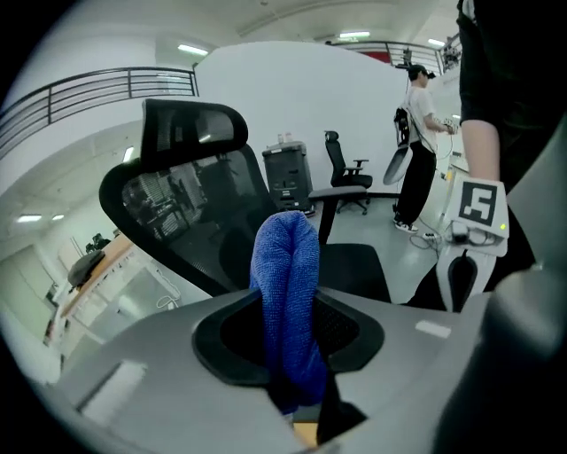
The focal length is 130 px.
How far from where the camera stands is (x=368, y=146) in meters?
1.696

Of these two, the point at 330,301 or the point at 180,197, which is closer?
the point at 330,301

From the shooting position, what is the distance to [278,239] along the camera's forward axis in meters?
0.099

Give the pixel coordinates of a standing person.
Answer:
(416,142)

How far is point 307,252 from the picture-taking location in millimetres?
99

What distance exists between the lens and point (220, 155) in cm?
36.4

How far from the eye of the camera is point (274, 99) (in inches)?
69.27

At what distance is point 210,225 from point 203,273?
116 millimetres

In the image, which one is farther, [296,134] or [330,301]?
[296,134]

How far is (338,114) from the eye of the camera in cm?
159.9

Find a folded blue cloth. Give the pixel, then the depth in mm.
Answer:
(285, 293), 84 mm

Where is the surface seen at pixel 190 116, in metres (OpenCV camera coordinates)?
(-0.243, -0.274, 0.246)

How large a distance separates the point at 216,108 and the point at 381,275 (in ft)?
2.754

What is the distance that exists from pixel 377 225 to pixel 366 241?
1.196ft

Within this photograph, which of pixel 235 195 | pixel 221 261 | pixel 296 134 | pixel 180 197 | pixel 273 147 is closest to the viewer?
pixel 180 197

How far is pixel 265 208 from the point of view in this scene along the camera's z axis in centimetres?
51.9

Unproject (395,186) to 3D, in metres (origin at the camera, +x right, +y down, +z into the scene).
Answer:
(1.862, -0.610, 1.833)

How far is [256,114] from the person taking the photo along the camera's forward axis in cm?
200.1

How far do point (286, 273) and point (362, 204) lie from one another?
88.47 inches
